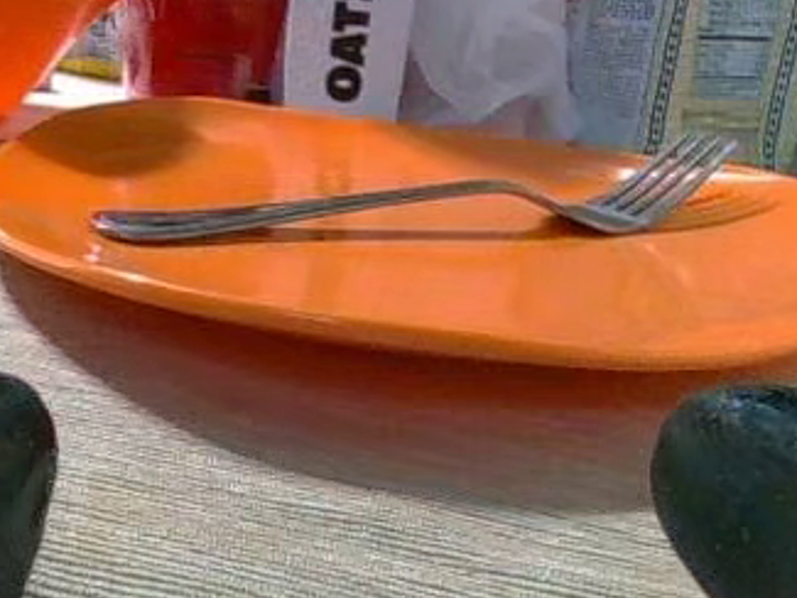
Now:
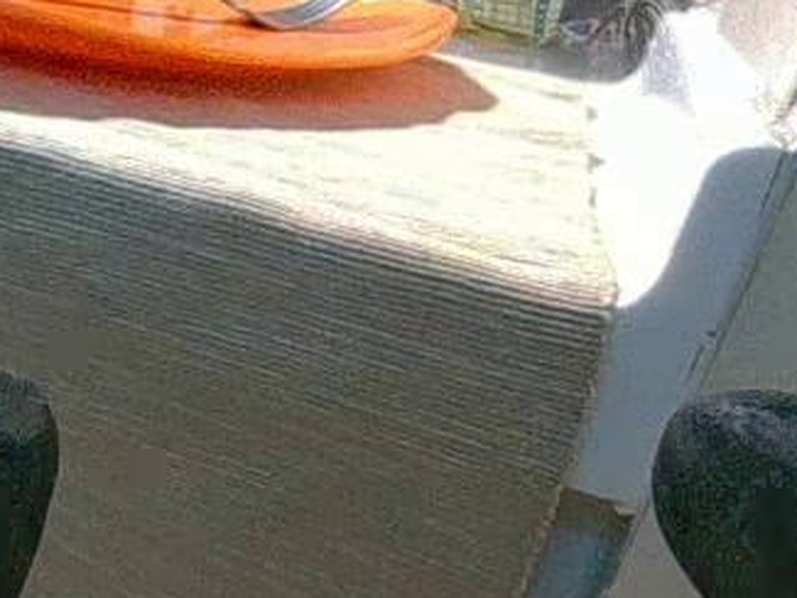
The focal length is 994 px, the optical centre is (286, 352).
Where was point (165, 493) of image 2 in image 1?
out of view
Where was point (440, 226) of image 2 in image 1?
out of view
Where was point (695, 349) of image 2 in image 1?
out of view
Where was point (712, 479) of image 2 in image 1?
on the gripper
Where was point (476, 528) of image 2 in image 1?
out of view
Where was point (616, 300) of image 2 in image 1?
out of view
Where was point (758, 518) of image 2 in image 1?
on the gripper
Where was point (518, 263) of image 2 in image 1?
out of view
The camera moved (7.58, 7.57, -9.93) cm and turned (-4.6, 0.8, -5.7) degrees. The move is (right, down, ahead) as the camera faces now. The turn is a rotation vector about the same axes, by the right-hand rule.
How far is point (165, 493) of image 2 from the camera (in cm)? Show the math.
In image 1: out of view, so can't triangulate
Estimated depth ≈ 22.2 cm
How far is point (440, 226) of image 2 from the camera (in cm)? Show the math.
In image 1: out of view, so can't triangulate
Estimated depth ≈ 19.5 cm
